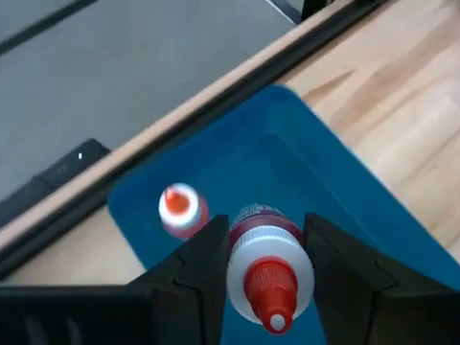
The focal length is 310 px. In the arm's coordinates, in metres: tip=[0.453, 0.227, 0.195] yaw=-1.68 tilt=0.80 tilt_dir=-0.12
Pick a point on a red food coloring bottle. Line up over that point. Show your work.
Red food coloring bottle: at (264, 264)
Spot straight below the gripper: (270, 229)
Error right in the image: about -0.004 m
Error up in the image: about -0.015 m
Image right, in the arm's axes = (cos(yaw), sin(yaw)) = (cos(-1.68), sin(-1.68)) = (-0.109, -0.994)
Image up, in the arm's axes = (-sin(yaw), cos(yaw)) = (0.994, -0.109)
Move = error right * image right + error up * image up = -0.004 * (-0.109, -0.994) + (-0.015) * (0.994, -0.109) = (-0.014, 0.006) m
New position = tip + move = (0.453, 0.227) + (-0.014, 0.006) = (0.439, 0.233) m
Distance to move = sqrt((-0.014)^2 + 0.006^2) = 0.015 m
Already lined up (within 0.02 m)? 0.015 < 0.02, so yes
